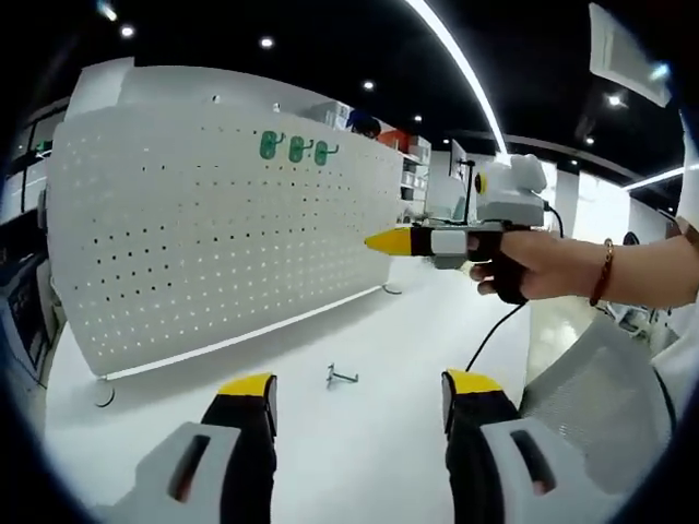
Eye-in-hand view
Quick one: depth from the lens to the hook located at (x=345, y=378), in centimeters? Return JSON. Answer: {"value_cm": 29.6}
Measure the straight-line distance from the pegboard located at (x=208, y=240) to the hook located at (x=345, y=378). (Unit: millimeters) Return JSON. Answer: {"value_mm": 269}
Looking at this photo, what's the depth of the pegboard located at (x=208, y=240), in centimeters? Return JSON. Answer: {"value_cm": 26.8}
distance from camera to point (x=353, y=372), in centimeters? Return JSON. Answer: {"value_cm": 31.7}
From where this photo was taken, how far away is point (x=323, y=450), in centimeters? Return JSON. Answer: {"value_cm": 18.9}
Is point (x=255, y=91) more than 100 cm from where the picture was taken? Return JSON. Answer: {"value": true}
